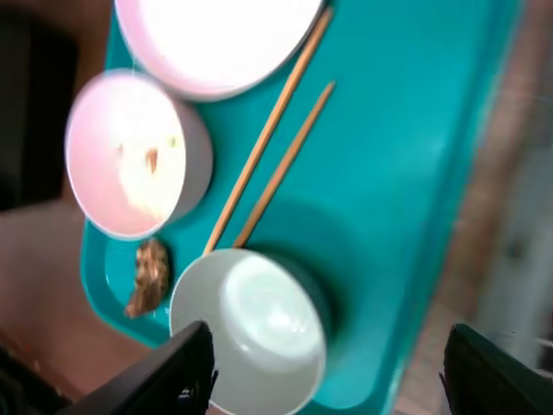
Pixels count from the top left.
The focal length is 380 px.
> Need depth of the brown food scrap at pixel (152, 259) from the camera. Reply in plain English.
The brown food scrap at pixel (152, 259) lies at roughly 32.1 cm from the camera.
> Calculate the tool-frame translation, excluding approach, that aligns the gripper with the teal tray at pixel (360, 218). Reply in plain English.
The alignment correction needed for the teal tray at pixel (360, 218) in gripper coordinates is 2.2 cm right and 4.7 cm down.
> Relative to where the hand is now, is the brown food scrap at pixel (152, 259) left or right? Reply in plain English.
From the hand's current position, the brown food scrap at pixel (152, 259) is to the left.
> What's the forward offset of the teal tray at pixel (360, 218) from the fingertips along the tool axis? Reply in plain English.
The along-axis distance from the fingertips to the teal tray at pixel (360, 218) works out to 16.7 cm.
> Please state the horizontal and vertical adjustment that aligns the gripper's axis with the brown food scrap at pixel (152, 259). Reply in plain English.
The in-plane displacement from the gripper axis to the brown food scrap at pixel (152, 259) amounts to 15.2 cm left and 10.4 cm down.
